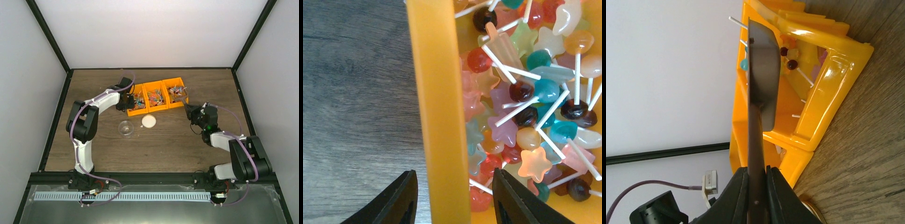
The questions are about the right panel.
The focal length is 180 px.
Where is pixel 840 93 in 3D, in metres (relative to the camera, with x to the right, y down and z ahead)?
(0.077, -0.017, 0.162)

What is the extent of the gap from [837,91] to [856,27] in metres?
0.064

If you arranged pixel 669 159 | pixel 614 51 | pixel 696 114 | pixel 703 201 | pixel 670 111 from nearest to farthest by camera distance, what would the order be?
pixel 614 51 → pixel 670 111 → pixel 696 114 → pixel 703 201 → pixel 669 159

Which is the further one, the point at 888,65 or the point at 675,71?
the point at 675,71

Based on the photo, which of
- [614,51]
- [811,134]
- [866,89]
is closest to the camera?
[866,89]

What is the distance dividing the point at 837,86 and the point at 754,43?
0.272ft

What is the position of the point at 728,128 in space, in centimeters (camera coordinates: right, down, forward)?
(-12.1, 8.0, 85.6)

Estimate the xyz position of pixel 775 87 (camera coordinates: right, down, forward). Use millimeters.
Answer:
(15, -18, 132)

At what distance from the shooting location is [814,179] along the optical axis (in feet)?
0.821

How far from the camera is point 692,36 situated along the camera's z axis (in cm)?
45.8

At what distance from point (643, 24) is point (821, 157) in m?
0.458

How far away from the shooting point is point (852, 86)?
0.177m

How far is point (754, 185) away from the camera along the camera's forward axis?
0.078m

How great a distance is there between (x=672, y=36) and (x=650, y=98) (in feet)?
0.791

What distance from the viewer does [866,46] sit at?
143 mm

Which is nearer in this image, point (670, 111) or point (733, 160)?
point (733, 160)

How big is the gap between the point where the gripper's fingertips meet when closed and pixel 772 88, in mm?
64

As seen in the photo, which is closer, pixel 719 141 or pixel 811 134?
pixel 811 134

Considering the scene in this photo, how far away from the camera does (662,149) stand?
2.806ft

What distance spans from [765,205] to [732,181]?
16mm

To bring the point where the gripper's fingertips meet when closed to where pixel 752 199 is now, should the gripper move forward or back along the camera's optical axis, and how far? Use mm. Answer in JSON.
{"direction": "back", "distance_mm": 21}

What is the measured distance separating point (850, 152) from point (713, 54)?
0.445 metres

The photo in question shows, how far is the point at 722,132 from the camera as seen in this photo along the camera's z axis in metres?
0.869

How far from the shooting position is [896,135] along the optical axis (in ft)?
0.461

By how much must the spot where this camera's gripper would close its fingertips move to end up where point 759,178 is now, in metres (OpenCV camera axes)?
(0.001, -0.005, -0.014)

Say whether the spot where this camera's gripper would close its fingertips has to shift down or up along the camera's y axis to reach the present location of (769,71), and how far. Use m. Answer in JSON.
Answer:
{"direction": "up", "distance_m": 0.063}

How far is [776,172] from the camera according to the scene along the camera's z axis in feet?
0.271
